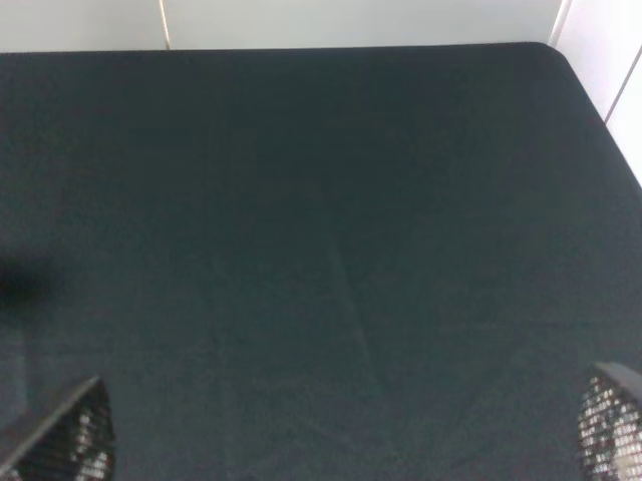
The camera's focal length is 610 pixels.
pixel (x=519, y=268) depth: 46.5 centimeters
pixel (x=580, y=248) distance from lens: 48.2 centimeters
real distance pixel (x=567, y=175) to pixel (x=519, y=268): 12.2 centimeters
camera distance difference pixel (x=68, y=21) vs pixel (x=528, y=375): 18.3 centimeters
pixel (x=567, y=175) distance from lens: 53.5 centimeters
